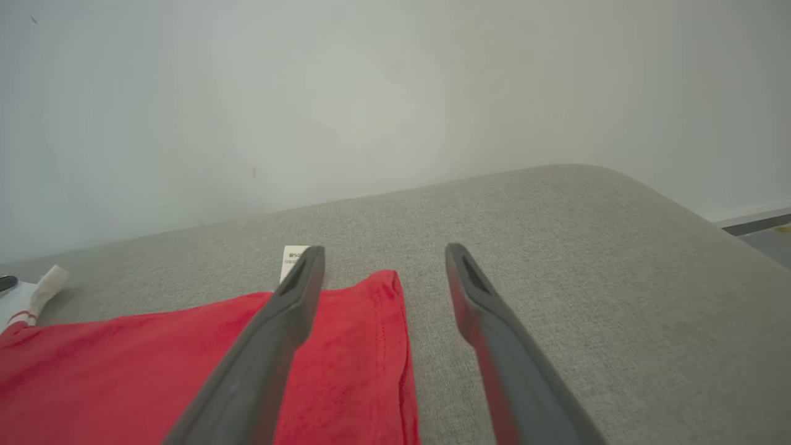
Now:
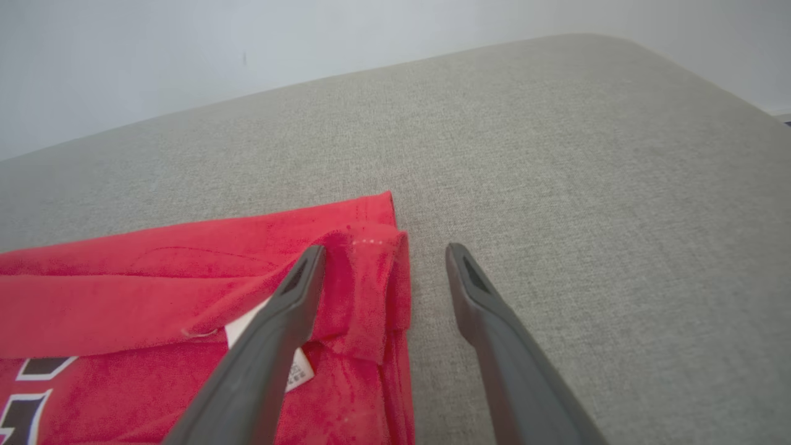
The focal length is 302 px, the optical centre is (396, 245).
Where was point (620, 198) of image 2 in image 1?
[664, 398]
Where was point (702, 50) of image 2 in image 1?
[677, 167]
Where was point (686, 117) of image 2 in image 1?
[700, 282]
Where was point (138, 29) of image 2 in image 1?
[153, 143]
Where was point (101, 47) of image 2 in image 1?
[113, 156]
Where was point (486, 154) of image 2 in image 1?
hidden
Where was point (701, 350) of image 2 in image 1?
out of view
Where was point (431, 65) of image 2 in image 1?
[441, 205]
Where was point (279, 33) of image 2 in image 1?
[291, 153]
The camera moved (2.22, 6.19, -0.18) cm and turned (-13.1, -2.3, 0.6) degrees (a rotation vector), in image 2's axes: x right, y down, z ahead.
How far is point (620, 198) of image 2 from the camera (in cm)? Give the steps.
Match in image 1: (664, 398)
Lens distortion: too large to triangulate
Estimated depth ≈ 14.5 cm
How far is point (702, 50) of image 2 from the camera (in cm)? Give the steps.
Match in image 1: (677, 167)
Lens distortion: too large to triangulate
Estimated depth ≈ 46.5 cm
